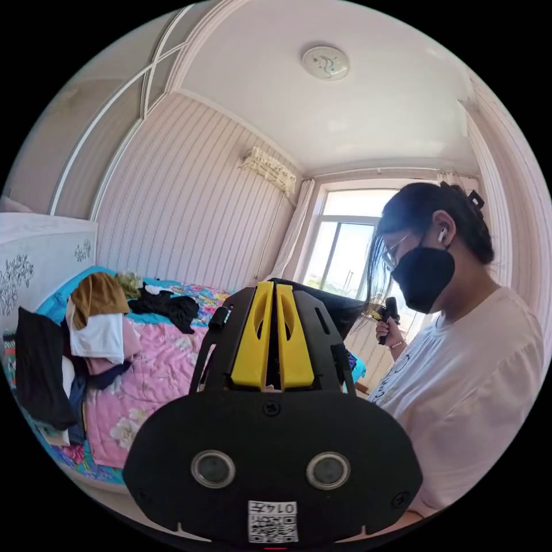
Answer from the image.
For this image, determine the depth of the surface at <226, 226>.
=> 1.94 m, roughly.
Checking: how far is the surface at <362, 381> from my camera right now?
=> Somewhere near 1.52 m.
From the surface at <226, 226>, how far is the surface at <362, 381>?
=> Approximately 2.53 m.
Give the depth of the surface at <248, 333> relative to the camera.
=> That's 0.08 m.
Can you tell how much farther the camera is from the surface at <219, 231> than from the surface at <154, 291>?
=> Looks like 0.77 m.
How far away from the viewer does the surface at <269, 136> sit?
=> It's about 1.70 m away.
